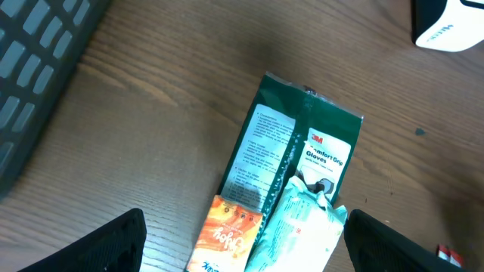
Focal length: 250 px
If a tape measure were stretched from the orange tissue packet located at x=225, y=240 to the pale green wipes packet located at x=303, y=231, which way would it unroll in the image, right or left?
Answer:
right
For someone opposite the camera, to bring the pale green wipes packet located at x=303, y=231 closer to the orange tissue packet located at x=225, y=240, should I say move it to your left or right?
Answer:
right
